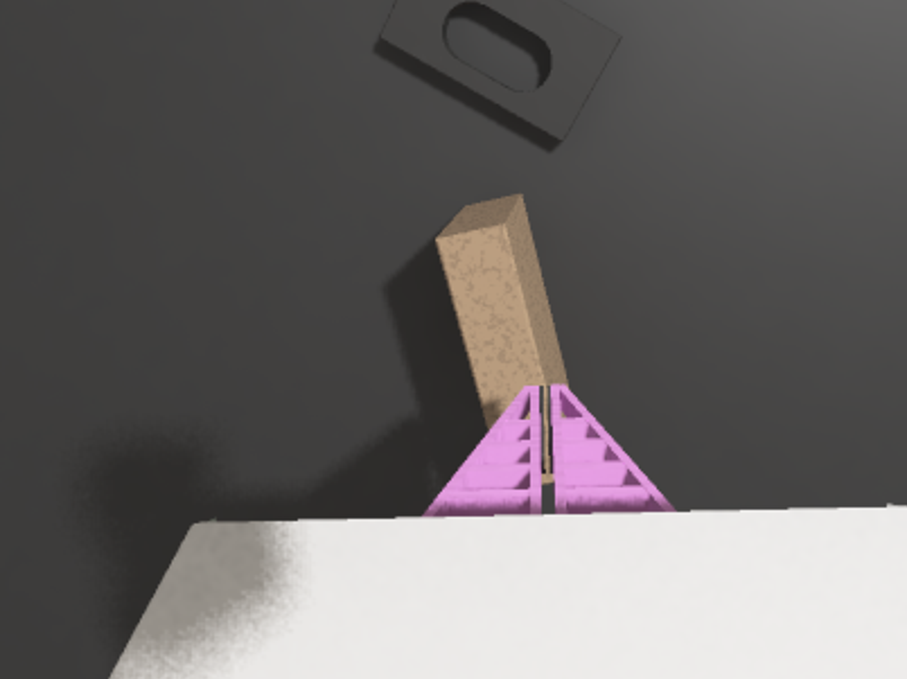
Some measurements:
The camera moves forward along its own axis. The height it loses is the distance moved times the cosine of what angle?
~23°.

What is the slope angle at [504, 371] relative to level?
~0°.

